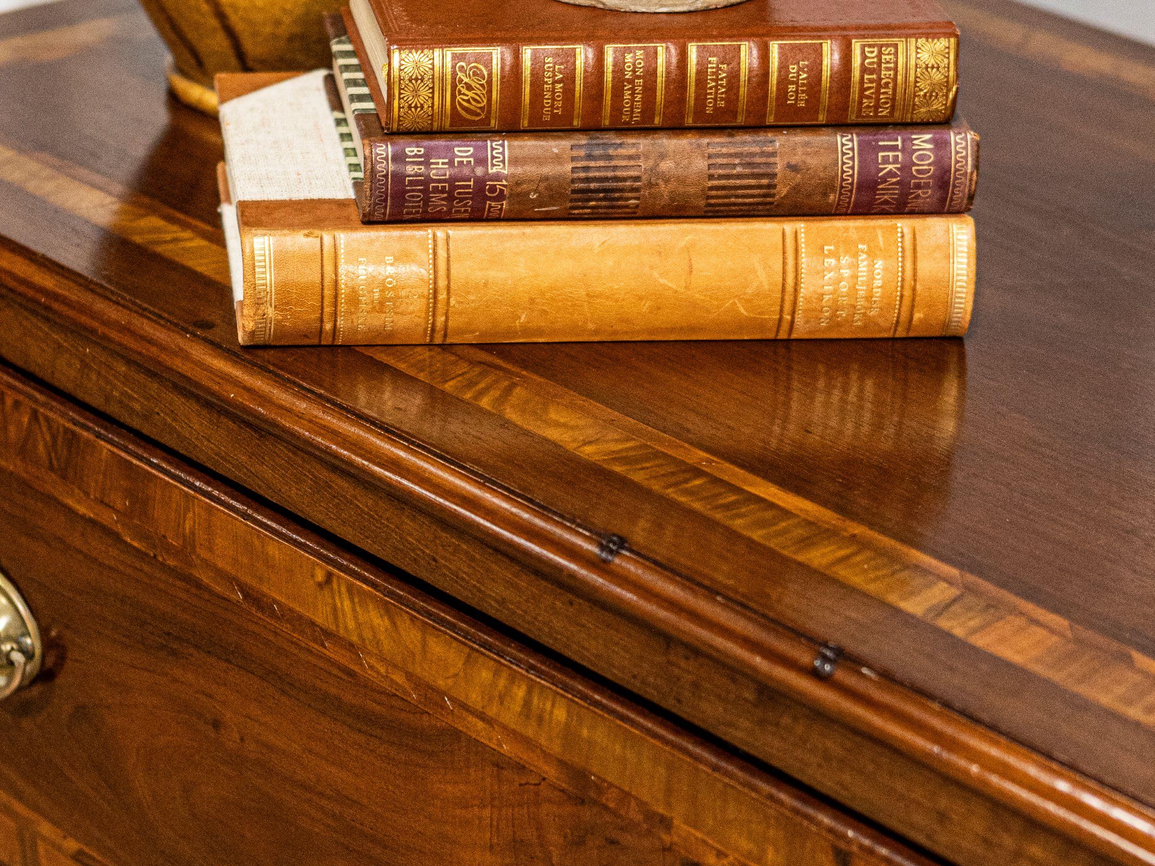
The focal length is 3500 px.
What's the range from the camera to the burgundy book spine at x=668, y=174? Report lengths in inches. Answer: 44.4 in.
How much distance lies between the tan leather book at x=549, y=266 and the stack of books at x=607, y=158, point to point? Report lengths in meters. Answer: I'd say 0.040 m.
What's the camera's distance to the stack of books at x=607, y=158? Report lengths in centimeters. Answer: About 112.6 cm from the camera.
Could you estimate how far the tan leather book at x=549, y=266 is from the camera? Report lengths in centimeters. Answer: I'd say 113.3 cm.
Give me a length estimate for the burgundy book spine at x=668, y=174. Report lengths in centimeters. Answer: My estimate is 19.7 cm.
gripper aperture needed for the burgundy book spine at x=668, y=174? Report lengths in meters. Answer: I'd put it at 0.026 m.
